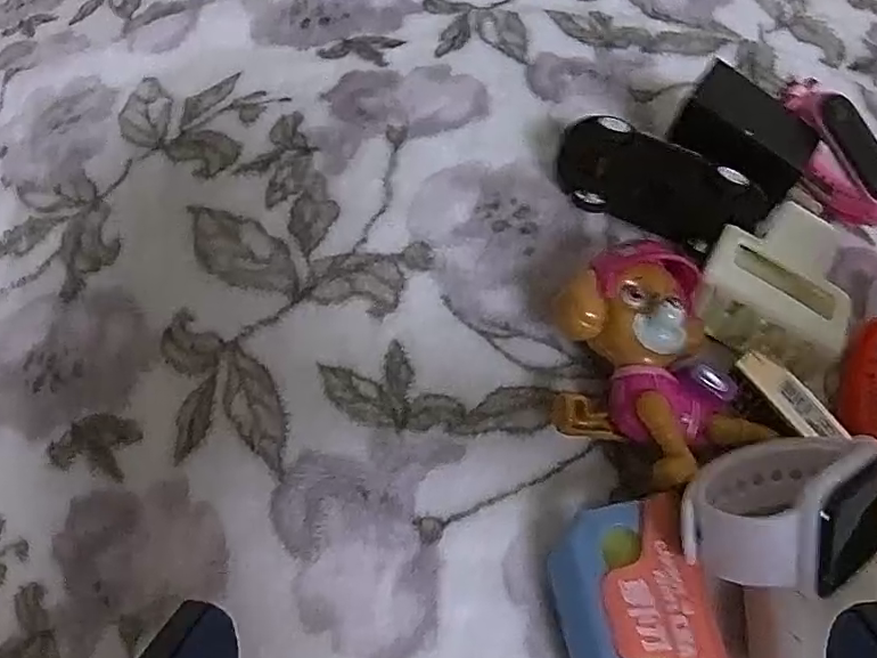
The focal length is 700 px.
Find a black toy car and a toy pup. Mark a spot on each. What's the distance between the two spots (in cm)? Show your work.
Black toy car: pixel (622, 171), depth: about 22.9 cm
Toy pup: pixel (629, 306), depth: about 19.8 cm
Gap across the image: about 5.2 cm
Depth gap = 22.9 - 19.8 = 3.1 cm
Distance = sqrt(gap across the image^2 + depth gap^2) = sqrt(5.2^2 + 3.1^2) = 6.1 cm
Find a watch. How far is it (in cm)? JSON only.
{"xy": [793, 511], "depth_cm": 15.9}
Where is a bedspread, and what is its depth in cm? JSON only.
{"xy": [129, 253], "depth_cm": 22.2}
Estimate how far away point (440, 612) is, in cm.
19.1
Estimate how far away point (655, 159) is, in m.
0.223
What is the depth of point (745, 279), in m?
0.209
